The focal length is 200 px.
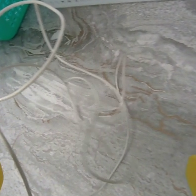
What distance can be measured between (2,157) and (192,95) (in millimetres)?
227

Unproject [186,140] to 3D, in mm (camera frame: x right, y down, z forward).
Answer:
(74, 36, 167)

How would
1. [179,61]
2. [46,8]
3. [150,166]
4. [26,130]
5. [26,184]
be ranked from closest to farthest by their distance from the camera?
1. [150,166]
2. [179,61]
3. [26,184]
4. [26,130]
5. [46,8]

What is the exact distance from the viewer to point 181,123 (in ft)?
0.569

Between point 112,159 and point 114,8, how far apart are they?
0.187 metres

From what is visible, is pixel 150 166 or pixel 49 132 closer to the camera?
pixel 150 166

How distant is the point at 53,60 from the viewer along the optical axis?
265 millimetres

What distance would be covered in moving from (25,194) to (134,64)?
7.18 inches

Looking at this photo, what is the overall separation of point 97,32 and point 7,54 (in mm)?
161

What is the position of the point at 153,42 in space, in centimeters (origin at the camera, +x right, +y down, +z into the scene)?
(6.0, -6.0, 21.2)

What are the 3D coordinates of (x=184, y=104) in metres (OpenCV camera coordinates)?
(0.078, 0.006, 0.178)

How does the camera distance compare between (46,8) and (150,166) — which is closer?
(150,166)

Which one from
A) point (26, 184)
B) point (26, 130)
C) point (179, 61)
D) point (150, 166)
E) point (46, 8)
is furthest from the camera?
point (46, 8)

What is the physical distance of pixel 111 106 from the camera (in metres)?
0.206

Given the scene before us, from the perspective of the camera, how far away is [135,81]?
0.672 feet

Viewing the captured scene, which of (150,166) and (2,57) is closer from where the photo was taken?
(150,166)

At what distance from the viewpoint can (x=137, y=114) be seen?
192mm

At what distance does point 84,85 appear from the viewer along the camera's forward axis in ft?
0.754

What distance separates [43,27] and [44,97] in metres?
0.121

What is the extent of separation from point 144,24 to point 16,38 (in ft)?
0.702

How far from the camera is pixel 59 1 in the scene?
0.859ft

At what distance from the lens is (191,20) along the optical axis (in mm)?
203

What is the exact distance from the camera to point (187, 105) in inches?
6.94
